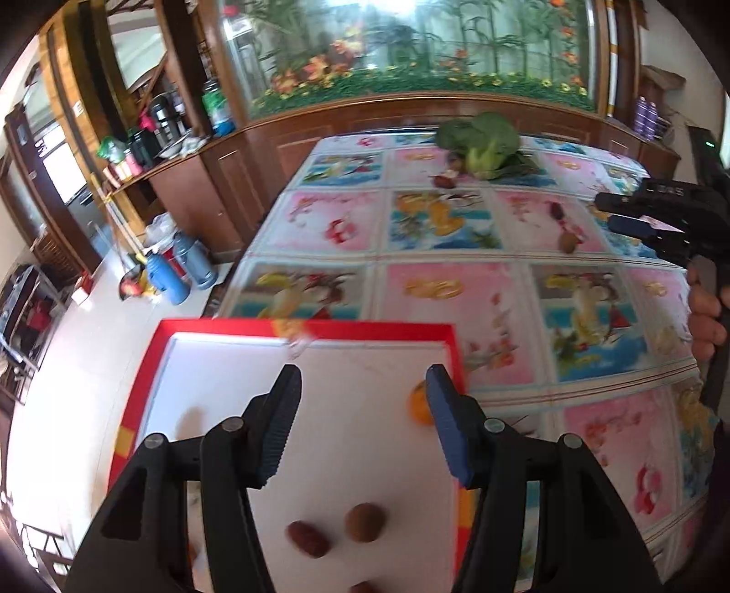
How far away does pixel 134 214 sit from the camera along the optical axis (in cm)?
130.9

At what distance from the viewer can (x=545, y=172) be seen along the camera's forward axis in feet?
1.165

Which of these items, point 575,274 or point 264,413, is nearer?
point 264,413

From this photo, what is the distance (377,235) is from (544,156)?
37.7 cm

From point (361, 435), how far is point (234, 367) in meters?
0.115

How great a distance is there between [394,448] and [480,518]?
0.407ft

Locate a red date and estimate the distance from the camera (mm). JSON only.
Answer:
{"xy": [308, 538], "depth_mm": 113}

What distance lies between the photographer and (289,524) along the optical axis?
0.428 ft

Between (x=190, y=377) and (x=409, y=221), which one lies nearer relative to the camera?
(x=190, y=377)

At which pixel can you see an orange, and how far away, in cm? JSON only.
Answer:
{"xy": [418, 406], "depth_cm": 16.0}

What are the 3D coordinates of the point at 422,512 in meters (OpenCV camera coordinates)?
(0.036, 0.127, 0.131)

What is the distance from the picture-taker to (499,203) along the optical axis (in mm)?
314

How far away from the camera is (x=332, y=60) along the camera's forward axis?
84.3 centimetres

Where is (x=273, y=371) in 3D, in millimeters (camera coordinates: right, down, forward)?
(-68, 54, 204)

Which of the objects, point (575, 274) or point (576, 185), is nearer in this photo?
point (575, 274)

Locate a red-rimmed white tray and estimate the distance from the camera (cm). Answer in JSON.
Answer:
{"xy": [301, 330], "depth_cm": 20.0}

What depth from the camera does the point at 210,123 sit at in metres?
1.010

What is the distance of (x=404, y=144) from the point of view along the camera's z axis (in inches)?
18.02

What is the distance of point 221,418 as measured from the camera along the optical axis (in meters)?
0.181

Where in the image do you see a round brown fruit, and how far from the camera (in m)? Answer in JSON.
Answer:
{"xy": [365, 522], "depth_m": 0.116}

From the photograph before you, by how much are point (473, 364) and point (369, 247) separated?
0.161m
